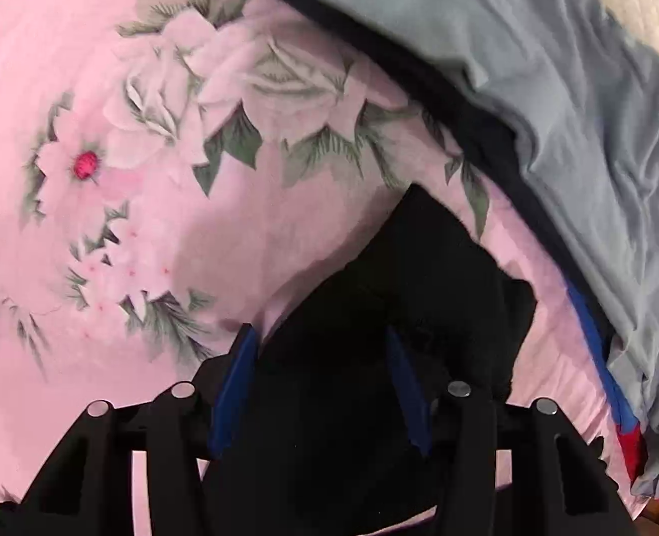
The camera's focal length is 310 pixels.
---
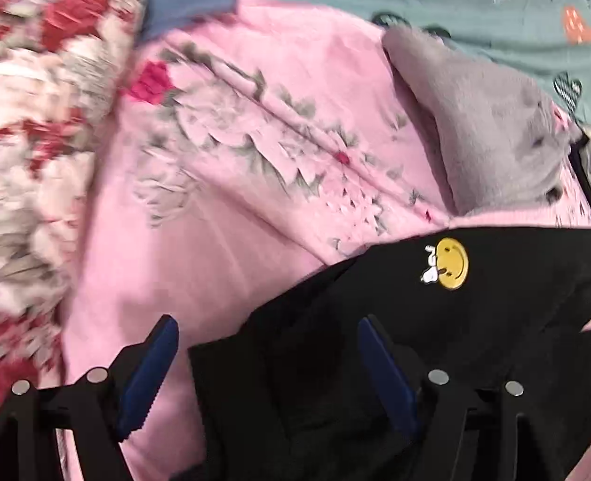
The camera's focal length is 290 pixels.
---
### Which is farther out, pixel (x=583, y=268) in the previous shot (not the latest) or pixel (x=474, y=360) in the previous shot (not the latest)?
pixel (x=583, y=268) in the previous shot (not the latest)

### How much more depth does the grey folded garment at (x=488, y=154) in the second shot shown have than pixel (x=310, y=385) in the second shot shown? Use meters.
about 0.058 metres

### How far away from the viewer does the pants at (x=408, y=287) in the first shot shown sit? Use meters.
about 0.120 metres

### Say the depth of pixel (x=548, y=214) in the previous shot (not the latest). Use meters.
about 0.129 metres

